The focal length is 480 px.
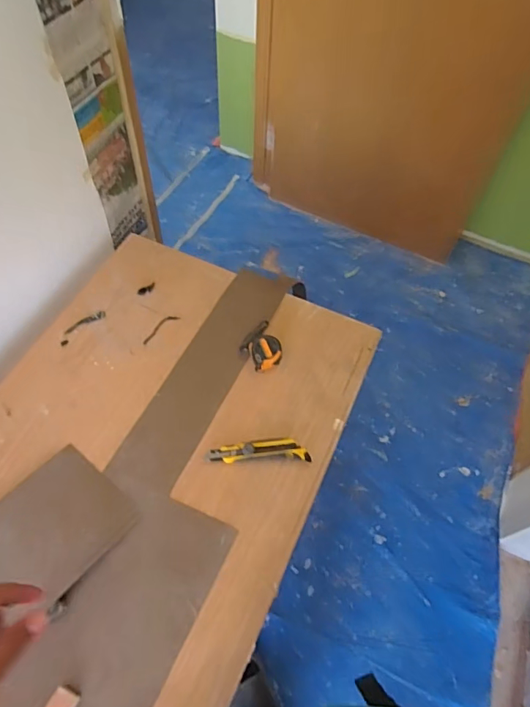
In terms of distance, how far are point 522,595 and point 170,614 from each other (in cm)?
104.3

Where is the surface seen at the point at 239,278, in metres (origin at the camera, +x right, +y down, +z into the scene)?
(-0.053, -0.159, 1.015)

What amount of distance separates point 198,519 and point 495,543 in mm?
985

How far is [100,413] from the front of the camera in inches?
34.04

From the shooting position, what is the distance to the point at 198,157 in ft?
7.331

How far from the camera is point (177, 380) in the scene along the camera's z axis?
2.943ft

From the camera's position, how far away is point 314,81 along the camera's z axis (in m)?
1.722

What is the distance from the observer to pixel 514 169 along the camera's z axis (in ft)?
6.701

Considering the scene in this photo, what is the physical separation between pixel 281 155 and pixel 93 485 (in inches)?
63.44

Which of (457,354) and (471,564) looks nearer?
(471,564)

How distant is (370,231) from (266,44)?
814mm

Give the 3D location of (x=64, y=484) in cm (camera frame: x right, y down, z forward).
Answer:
(-32.5, 21.3, 77.8)

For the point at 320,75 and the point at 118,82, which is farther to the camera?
the point at 320,75

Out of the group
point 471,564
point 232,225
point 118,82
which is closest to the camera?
point 118,82

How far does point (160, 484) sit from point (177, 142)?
2.000 m

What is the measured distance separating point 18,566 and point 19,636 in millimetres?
338

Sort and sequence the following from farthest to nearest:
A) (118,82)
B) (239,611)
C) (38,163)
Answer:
(118,82), (38,163), (239,611)

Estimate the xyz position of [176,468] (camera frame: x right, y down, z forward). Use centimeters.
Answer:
(-15.1, 19.6, 81.3)

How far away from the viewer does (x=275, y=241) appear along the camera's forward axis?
196.4 cm

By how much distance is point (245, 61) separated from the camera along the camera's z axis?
1.958m

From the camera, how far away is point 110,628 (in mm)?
687

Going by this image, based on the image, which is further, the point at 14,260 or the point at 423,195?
the point at 423,195

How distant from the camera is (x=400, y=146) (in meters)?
1.769
